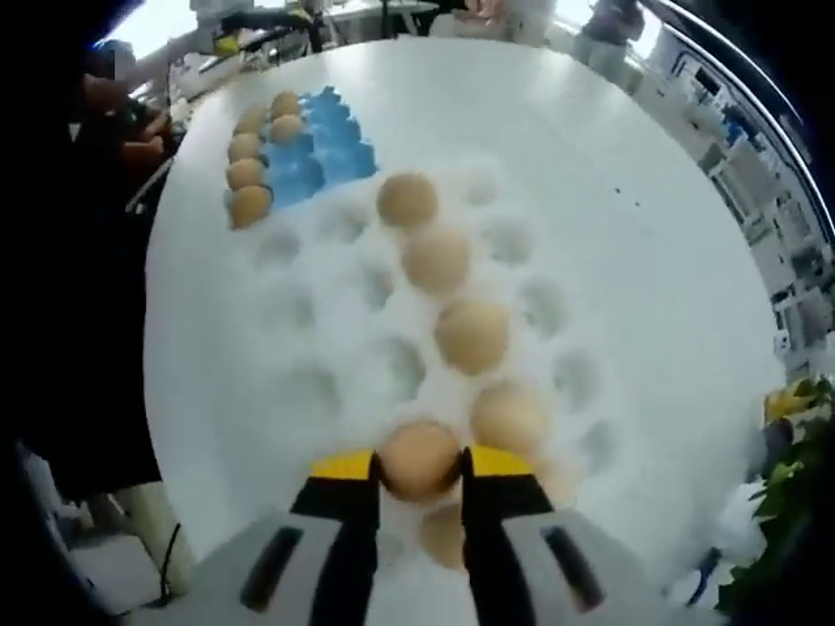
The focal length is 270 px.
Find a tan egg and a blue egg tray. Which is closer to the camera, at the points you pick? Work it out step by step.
Tan egg: at (474, 326), depth ≈ 14.7 cm
Blue egg tray: at (329, 155), depth ≈ 19.9 cm
Depths: 14.7 < 19.9
Closer: tan egg
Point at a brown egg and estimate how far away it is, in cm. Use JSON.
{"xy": [419, 457], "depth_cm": 10.0}
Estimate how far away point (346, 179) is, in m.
0.191
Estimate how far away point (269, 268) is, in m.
0.168
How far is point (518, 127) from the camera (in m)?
0.269
